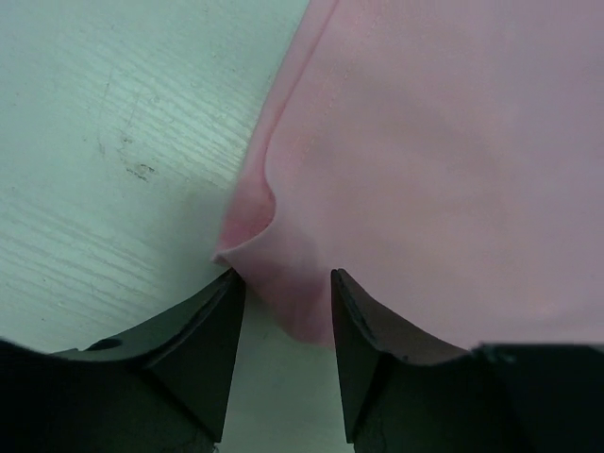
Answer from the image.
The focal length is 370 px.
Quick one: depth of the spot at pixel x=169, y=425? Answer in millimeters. 67 mm
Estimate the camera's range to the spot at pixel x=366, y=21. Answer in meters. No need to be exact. 0.15 m
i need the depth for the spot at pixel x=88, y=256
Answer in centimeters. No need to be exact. 14 cm
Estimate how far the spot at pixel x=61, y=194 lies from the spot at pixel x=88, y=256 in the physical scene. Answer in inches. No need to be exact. 1 in
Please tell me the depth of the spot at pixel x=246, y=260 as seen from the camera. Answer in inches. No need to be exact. 6 in
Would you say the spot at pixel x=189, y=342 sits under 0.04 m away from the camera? no
